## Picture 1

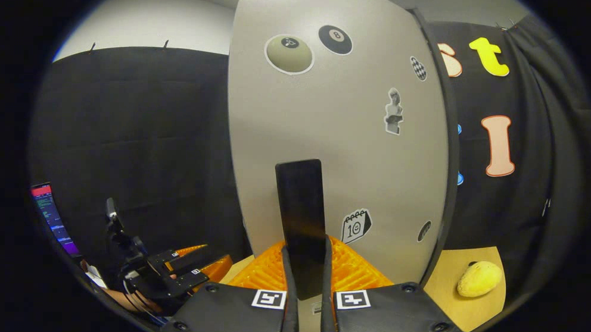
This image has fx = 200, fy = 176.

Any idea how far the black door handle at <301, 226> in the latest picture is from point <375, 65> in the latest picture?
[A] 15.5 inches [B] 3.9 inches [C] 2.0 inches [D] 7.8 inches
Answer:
[D] 7.8 inches
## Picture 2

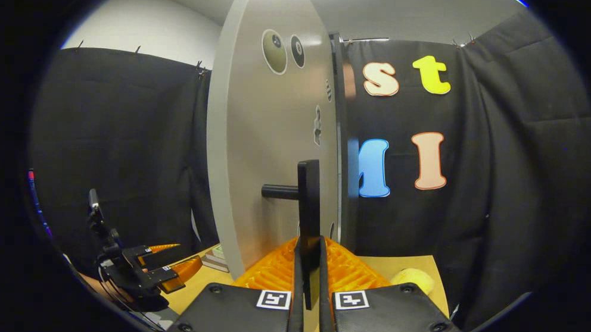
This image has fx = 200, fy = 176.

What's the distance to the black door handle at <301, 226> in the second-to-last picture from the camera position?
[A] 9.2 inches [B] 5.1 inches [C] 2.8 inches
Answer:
[B] 5.1 inches
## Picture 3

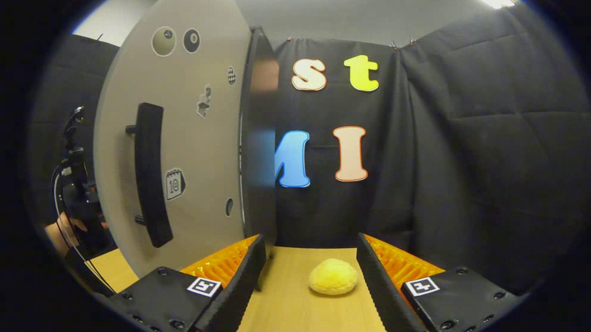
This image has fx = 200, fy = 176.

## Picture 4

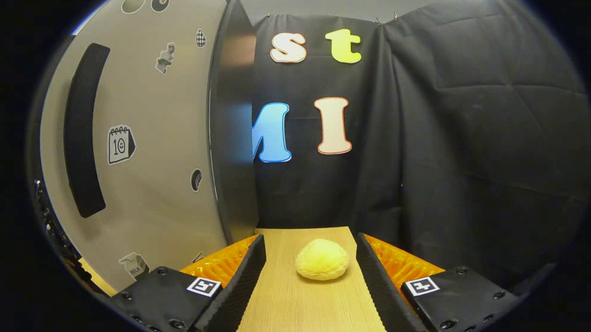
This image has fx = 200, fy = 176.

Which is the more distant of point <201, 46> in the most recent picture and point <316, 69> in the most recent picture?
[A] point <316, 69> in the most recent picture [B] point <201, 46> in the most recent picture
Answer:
[A] point <316, 69> in the most recent picture
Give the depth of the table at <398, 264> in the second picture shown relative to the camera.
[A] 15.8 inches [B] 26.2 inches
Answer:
[B] 26.2 inches
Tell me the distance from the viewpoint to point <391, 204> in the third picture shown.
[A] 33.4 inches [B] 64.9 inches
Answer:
[A] 33.4 inches
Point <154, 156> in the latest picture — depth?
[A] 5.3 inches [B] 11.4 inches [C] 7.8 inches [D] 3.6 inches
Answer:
[C] 7.8 inches
